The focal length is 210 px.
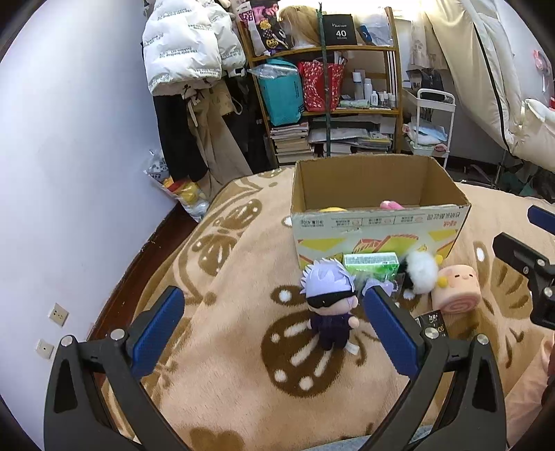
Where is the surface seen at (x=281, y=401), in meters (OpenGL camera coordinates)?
(0.008, -0.210, -0.193)

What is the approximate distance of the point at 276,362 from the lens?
0.756 ft

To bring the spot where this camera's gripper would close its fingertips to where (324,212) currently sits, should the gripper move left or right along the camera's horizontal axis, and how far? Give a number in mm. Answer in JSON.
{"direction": "right", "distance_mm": 55}

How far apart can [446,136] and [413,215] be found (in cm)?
92.0

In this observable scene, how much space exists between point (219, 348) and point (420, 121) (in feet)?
3.833

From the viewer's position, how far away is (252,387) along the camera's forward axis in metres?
0.210

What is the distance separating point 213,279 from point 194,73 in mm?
659

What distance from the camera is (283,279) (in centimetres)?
31.3

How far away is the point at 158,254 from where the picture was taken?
110.9cm

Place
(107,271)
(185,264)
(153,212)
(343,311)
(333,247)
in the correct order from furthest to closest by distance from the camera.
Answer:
(153,212), (107,271), (185,264), (333,247), (343,311)

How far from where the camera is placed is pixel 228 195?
55.7 cm

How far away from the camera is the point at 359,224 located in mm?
234

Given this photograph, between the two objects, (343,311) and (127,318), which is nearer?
(343,311)

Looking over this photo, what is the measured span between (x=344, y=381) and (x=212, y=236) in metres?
0.357

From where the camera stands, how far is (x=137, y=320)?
0.071 m

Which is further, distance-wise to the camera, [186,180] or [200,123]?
[186,180]

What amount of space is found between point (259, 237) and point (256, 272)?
0.077 m

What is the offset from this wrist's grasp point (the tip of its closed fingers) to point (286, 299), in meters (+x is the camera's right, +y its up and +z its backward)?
(0.017, -0.069, -0.158)

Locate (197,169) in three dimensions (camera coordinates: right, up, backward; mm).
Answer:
(-387, 283, -996)

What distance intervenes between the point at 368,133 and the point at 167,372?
1204 mm

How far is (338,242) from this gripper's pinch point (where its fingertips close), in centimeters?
15.3

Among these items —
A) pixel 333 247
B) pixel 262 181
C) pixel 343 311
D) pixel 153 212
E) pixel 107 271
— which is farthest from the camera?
pixel 153 212

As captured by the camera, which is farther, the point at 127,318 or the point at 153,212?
the point at 153,212

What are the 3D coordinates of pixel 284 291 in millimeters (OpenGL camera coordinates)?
(15, -94, -298)

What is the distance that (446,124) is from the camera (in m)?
0.779

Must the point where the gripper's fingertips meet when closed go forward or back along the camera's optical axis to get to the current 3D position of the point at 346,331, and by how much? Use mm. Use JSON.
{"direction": "forward", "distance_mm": 84}

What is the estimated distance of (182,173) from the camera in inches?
38.24
